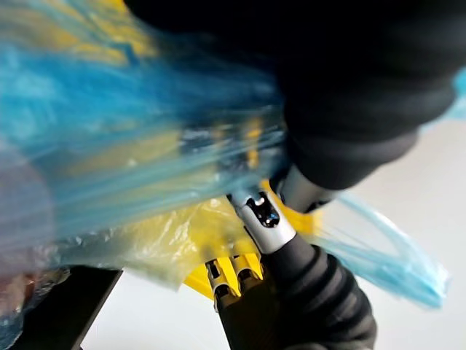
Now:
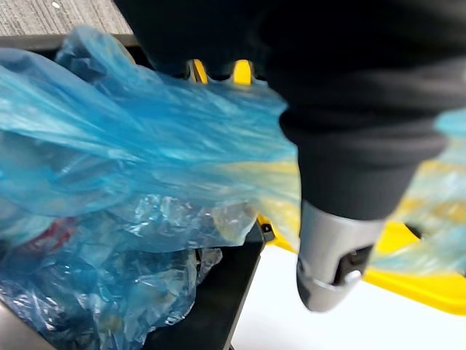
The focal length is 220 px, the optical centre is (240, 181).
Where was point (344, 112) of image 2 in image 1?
on the gripper
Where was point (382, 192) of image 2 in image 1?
on the gripper
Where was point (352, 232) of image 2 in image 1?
moved
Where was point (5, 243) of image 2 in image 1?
out of view
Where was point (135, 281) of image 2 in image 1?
out of view
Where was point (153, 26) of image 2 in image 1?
on the gripper
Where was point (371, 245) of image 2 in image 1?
on the gripper
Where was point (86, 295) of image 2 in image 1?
out of view
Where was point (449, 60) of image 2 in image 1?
on the gripper
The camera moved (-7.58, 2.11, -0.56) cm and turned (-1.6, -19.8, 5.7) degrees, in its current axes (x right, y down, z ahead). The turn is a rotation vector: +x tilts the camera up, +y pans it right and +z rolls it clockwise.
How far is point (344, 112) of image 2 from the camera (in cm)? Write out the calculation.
Match in image 1: it moves with the camera, so can't triangulate
Estimated depth: about 5.0 cm
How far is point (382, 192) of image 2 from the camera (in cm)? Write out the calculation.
Match in image 1: it moves with the camera, so can't triangulate
Estimated depth: about 5.8 cm
